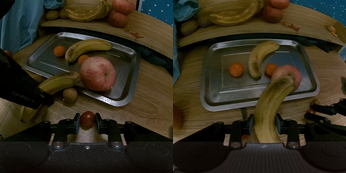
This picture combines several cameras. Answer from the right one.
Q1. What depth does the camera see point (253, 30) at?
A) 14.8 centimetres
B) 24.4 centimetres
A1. B

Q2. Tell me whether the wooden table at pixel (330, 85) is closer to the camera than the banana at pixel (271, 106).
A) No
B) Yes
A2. A

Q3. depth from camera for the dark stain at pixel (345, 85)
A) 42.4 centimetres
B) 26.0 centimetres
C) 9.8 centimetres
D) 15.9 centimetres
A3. B

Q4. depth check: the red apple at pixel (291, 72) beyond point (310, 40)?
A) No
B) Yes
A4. A

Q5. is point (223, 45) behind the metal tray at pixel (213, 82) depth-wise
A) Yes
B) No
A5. A

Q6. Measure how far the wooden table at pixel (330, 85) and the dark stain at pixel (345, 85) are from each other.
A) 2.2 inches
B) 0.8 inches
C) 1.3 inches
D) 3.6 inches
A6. D

